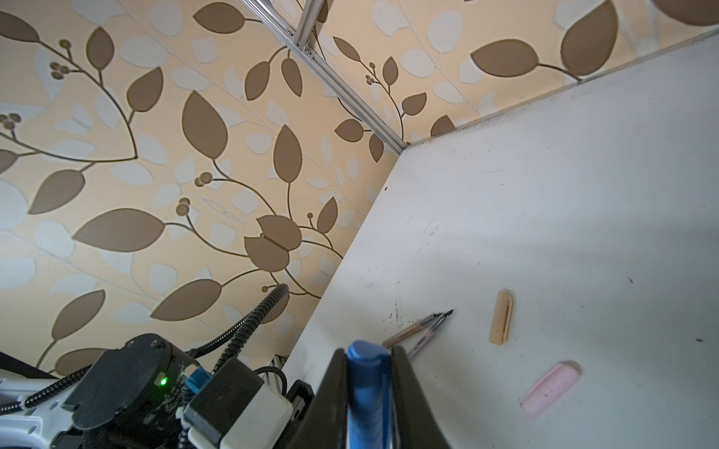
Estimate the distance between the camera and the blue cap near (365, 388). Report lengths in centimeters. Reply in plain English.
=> Roughly 8.3 cm.
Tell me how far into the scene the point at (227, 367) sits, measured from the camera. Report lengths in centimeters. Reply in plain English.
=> The point at (227, 367) sits about 14.0 cm away.
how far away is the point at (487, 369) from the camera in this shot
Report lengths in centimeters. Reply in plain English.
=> The depth is 28.2 cm.
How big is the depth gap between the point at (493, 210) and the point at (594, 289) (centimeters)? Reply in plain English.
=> Just about 15.2 cm.
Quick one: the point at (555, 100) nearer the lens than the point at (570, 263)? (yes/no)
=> no
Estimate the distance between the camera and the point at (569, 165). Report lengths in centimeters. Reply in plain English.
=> Looks like 33.9 cm.
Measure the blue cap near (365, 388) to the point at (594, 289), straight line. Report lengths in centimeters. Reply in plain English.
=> Estimated: 27.5 cm.
